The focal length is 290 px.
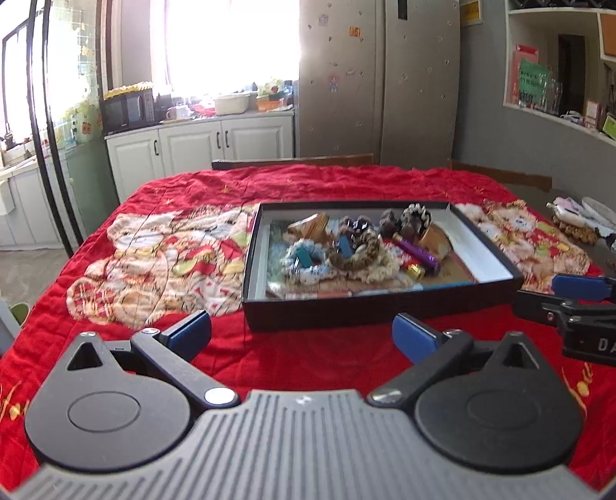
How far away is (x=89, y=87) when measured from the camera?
144.5cm

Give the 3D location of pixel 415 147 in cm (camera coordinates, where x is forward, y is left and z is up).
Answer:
(147.3, -62.3, 54.8)

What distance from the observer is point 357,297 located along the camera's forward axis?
0.835ft

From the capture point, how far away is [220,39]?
5.725 ft

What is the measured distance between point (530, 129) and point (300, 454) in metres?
1.453

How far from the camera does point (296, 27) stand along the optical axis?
1117 mm

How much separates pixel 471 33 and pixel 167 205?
1.784 meters

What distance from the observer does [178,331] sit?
10.8 centimetres

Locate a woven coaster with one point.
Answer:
(580, 232)

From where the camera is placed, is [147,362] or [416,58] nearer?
[147,362]

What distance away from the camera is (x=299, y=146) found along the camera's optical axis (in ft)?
4.736

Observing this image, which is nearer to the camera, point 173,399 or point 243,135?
point 173,399

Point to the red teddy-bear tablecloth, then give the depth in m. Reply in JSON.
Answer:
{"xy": [161, 246], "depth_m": 0.403}

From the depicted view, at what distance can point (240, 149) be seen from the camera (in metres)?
1.772

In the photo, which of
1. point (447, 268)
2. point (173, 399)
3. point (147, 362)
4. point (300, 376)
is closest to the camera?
point (173, 399)

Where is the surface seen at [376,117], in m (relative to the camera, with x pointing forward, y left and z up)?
(1.385, -0.380, 0.674)

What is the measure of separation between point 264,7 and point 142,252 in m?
2.216

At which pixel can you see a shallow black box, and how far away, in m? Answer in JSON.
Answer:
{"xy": [369, 307], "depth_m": 0.262}

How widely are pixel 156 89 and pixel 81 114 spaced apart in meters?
0.610

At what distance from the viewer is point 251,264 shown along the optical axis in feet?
1.072

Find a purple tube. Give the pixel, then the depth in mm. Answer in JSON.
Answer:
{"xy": [417, 252], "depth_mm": 342}
